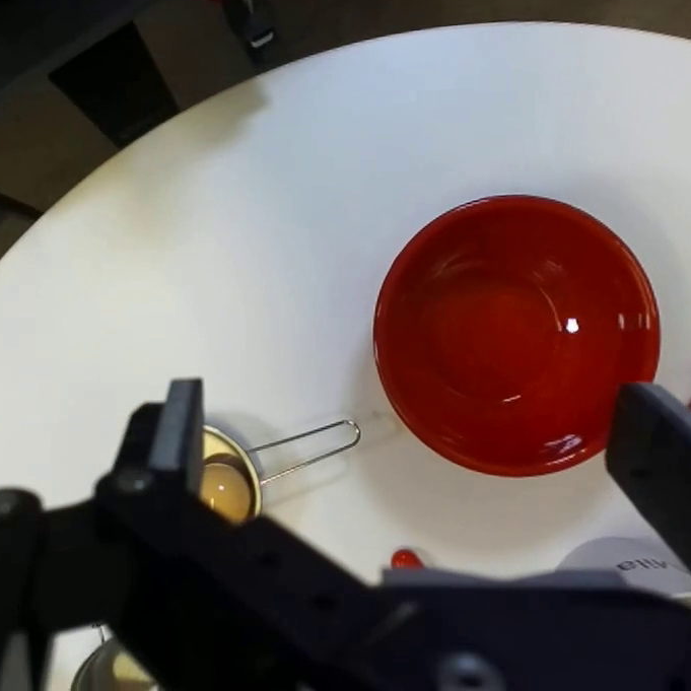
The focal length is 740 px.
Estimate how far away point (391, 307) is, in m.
0.42
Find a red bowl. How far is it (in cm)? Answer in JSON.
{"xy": [517, 314], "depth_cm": 44.7}
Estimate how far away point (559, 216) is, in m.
0.39
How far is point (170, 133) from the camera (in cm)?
50.7
